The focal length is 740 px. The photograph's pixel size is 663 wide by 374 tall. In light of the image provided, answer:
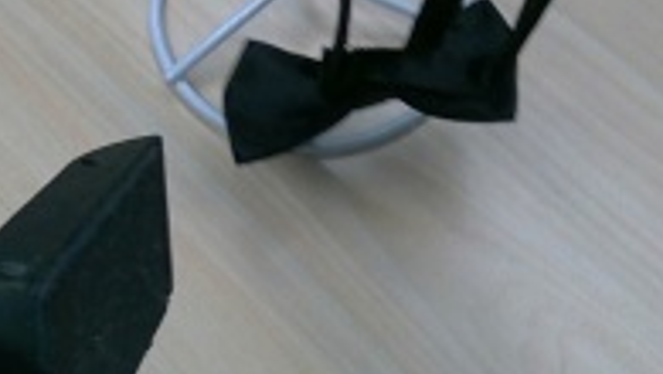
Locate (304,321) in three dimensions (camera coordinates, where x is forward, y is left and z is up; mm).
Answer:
(263, 9, -46)

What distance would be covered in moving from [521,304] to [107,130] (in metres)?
0.169

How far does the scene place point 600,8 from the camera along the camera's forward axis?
312 mm

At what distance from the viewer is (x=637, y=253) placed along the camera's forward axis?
0.272 metres

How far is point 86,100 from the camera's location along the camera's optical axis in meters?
0.294

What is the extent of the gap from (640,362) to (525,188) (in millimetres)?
73

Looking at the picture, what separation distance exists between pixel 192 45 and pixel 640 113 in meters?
0.185

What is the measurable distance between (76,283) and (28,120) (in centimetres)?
24.0

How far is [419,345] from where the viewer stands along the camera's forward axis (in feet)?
0.851

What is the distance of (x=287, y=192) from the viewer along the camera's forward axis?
11.03 inches

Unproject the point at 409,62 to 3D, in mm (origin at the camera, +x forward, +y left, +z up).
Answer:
(215, -23, 37)

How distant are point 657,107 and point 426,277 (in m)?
0.121

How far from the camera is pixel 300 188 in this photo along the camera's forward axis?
280 mm

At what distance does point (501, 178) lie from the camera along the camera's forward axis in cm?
28.2

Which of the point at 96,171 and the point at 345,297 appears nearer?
the point at 96,171

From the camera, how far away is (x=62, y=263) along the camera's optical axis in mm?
70

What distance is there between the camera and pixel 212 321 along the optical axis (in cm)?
26.2

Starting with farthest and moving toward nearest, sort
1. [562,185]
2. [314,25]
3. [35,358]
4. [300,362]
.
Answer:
1. [314,25]
2. [562,185]
3. [300,362]
4. [35,358]

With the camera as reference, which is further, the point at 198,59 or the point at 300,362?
the point at 198,59

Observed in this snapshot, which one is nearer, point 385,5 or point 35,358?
point 35,358

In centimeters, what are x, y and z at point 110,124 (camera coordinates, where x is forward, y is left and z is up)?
(29.0, 8.5, 2.5)

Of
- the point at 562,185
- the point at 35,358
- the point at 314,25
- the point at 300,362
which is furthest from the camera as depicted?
the point at 314,25

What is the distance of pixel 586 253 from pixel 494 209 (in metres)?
0.037
